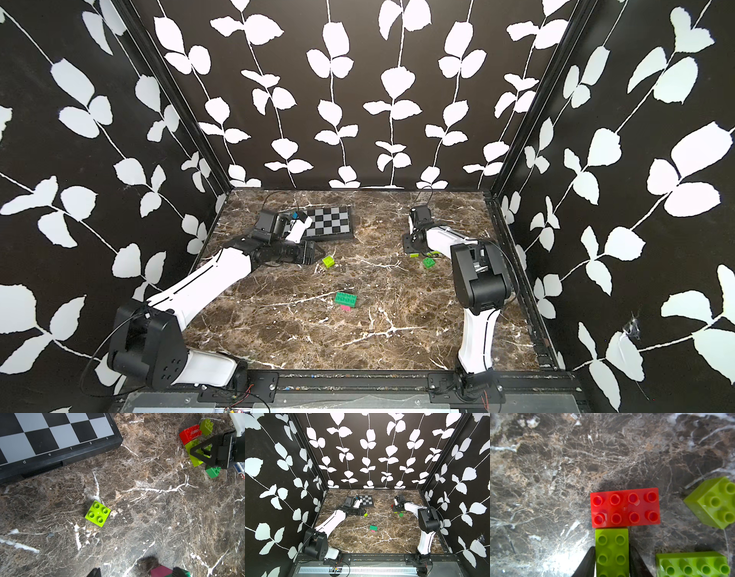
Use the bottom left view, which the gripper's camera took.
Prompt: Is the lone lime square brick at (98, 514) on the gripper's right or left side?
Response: left

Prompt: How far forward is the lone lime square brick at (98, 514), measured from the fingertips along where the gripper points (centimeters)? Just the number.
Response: 11.5

